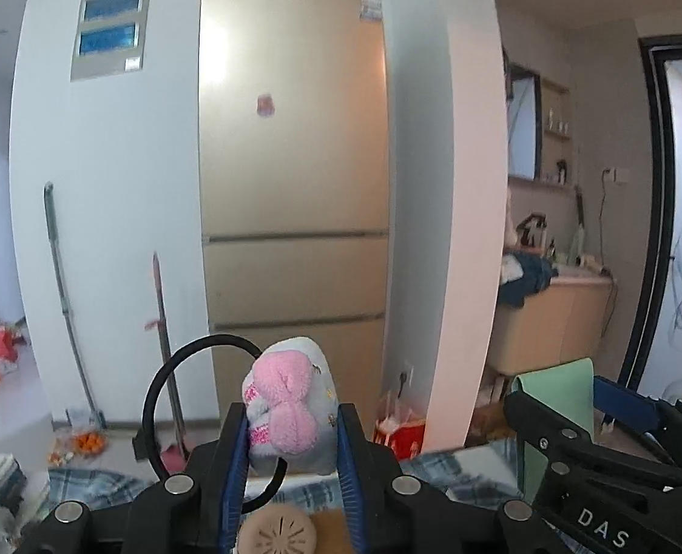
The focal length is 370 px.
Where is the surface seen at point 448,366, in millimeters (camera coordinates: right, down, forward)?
(408, 324, 1325)

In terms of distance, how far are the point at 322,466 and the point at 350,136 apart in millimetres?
973

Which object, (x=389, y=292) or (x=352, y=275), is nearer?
(x=352, y=275)

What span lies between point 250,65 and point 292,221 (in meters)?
0.45

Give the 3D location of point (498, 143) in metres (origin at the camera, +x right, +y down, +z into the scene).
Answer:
(0.561, -0.475, 1.175)

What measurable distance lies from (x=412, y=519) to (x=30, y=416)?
227.1 centimetres

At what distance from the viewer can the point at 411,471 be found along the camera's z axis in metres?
0.45

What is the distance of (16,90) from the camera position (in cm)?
99.6

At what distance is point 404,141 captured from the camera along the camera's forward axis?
4.833ft

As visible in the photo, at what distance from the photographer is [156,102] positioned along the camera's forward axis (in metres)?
1.23

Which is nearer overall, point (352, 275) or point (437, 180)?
point (352, 275)

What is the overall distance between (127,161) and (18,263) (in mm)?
678

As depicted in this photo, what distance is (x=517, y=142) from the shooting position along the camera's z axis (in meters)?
1.78

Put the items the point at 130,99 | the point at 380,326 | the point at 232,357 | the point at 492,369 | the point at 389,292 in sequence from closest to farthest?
the point at 232,357, the point at 380,326, the point at 130,99, the point at 492,369, the point at 389,292

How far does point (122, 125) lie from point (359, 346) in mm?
1226

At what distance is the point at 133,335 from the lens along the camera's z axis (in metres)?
1.40

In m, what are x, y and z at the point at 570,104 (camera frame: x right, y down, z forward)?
(1.362, -1.031, 1.705)

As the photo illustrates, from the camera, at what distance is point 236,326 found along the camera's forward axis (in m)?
1.00

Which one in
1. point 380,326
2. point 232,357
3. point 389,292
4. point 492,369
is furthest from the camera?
point 389,292

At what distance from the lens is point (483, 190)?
3.929ft

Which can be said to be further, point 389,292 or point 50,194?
point 389,292

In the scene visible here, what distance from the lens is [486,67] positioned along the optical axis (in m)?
1.10

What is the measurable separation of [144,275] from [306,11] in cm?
114.6
